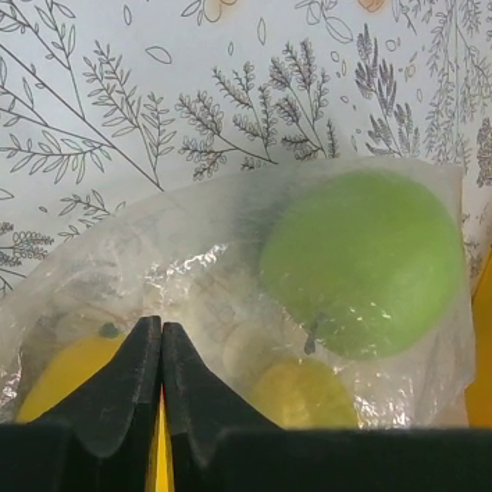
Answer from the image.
- If something were placed exactly halfway between the lemon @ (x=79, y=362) and the apple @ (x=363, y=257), would it appear to the right of the lemon?
- Yes.
- Sweeping the apple farther from the lemon: fingers go on which side of the apple, right or left, in the camera view?
- Left.
